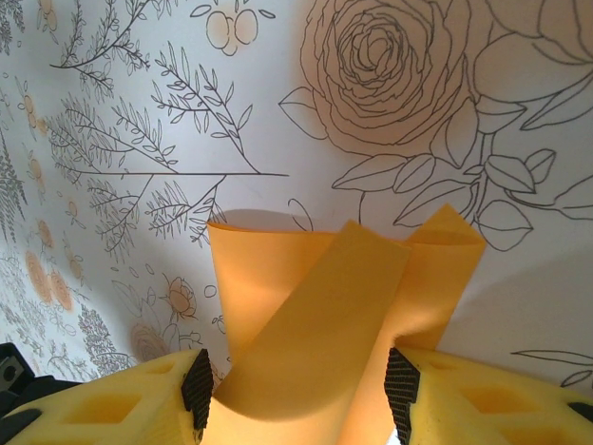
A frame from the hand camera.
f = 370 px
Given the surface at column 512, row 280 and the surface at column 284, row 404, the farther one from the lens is the surface at column 284, row 404.
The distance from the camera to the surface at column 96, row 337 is 22.4cm.
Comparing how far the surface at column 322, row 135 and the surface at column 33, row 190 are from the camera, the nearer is the surface at column 322, row 135.
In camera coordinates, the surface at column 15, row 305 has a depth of 33.8cm.
